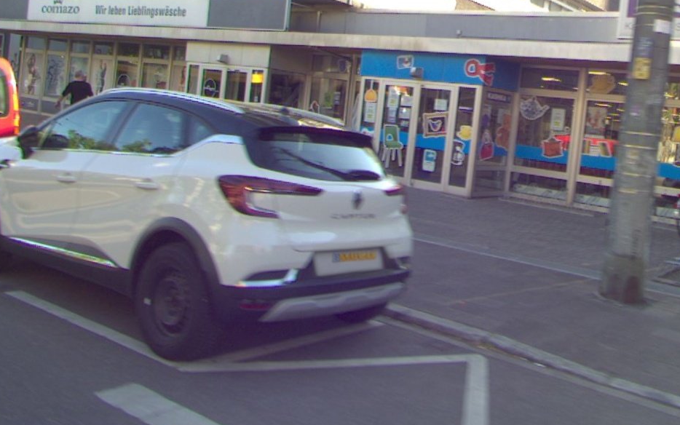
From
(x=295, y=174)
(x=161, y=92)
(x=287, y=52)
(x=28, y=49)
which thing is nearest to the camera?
(x=295, y=174)

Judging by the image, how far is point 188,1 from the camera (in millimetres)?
20035

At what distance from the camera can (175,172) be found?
479 cm

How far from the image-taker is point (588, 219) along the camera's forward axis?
507 inches

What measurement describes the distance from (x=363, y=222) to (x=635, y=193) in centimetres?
329

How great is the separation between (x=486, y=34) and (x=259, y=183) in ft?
38.9

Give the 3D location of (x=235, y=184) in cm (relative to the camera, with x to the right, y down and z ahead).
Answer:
(-61, -17, 455)

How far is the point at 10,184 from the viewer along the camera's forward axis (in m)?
6.17

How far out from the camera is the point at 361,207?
4.76 meters

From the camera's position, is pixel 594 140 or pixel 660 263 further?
pixel 594 140

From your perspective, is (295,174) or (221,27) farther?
(221,27)

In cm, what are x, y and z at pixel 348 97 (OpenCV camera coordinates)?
(22, -274, 1784)

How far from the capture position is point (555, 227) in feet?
38.3

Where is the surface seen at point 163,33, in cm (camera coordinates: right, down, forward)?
(-466, -470, 2040)

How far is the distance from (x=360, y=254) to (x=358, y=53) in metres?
12.3

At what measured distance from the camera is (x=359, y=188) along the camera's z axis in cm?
489

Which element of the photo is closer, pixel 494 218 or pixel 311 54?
pixel 494 218

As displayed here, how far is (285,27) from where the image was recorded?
17493mm

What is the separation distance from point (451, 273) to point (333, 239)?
3.53 m

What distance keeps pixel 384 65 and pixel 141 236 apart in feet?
36.8

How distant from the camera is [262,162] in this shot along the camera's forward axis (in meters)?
4.58

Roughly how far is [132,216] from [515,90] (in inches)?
436

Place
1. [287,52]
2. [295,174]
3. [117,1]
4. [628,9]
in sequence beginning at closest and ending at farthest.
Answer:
[295,174] < [628,9] < [287,52] < [117,1]
